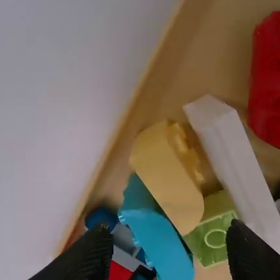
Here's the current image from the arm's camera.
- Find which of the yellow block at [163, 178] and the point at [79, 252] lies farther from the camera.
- The yellow block at [163, 178]
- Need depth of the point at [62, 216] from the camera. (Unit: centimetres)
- 16.6 centimetres
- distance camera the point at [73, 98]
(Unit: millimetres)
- 136 millimetres
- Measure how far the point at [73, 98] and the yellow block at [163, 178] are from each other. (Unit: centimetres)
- 6.4 centimetres
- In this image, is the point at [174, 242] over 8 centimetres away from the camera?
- Yes
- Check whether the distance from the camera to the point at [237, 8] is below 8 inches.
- Yes
